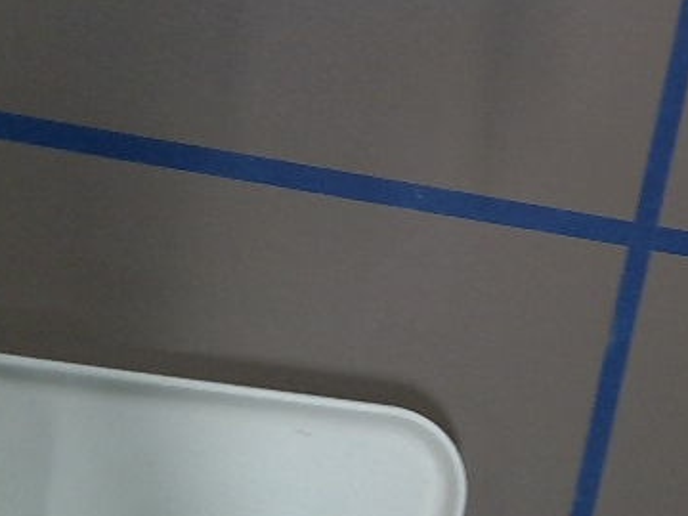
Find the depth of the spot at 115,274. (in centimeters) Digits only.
33.4
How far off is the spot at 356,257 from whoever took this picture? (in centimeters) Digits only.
34.1
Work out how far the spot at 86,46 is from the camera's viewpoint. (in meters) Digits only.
0.326
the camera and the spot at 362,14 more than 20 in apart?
no
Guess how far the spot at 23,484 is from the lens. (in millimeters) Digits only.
335
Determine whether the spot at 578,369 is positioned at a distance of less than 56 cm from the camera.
yes
